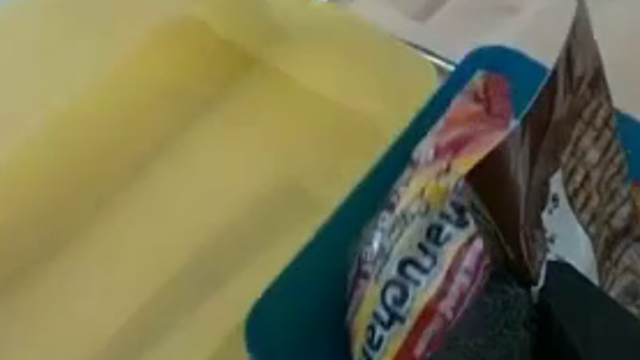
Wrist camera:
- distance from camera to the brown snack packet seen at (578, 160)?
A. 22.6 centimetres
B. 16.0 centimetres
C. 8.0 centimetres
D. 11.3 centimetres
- D
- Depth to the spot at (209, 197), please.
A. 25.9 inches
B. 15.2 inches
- B
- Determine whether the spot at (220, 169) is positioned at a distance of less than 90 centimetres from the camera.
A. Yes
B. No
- A
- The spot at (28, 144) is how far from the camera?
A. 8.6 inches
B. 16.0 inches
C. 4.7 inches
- B
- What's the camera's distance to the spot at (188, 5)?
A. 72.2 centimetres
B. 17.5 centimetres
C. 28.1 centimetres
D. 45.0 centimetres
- D
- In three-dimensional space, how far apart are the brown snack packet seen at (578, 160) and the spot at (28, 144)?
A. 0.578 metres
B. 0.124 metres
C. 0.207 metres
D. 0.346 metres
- D
